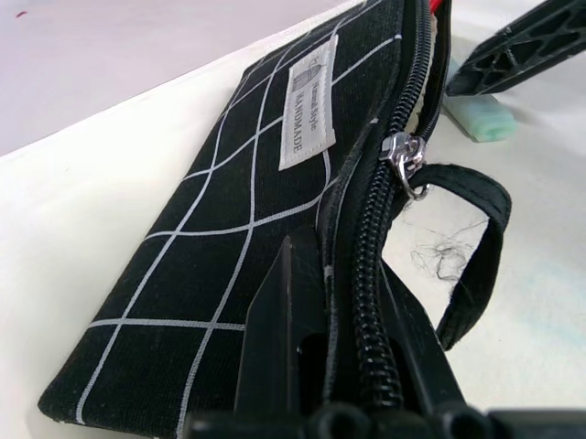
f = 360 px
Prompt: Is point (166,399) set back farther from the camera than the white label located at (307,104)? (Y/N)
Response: N

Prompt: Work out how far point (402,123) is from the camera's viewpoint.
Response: 0.092 m

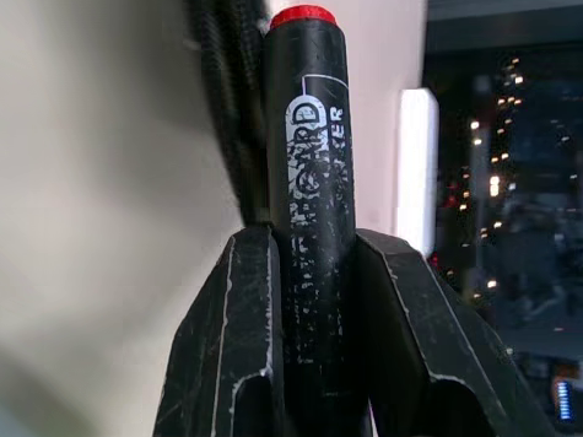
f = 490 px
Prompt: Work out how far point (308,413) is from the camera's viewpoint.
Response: 0.079 m

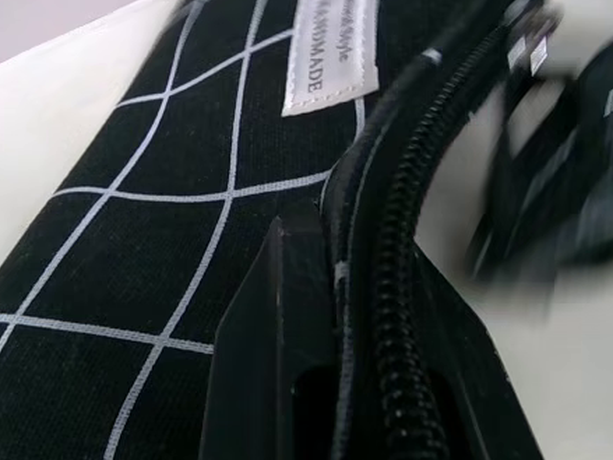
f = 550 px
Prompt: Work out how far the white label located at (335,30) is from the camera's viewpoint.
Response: 0.131 m

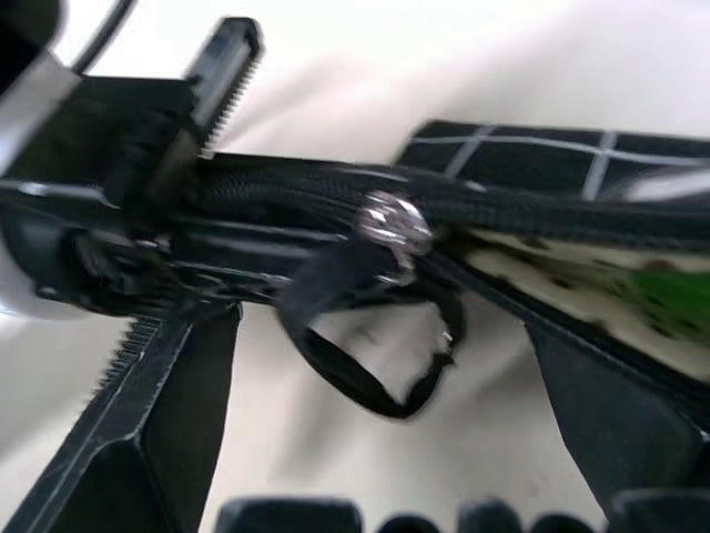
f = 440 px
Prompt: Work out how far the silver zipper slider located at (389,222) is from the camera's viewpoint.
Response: 0.072 m

